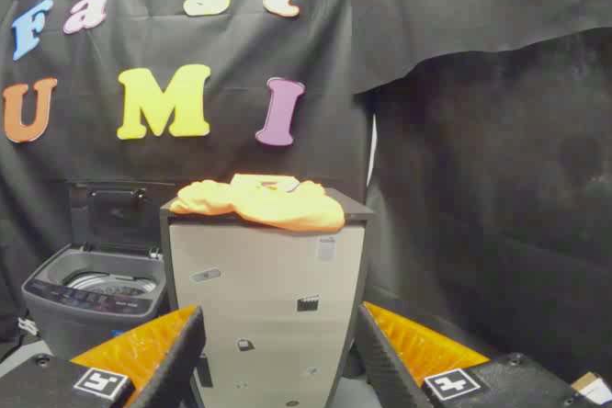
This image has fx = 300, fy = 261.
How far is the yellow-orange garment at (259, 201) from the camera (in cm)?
51.8
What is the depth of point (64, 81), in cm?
88.1
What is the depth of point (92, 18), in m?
0.83
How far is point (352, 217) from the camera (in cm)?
49.8
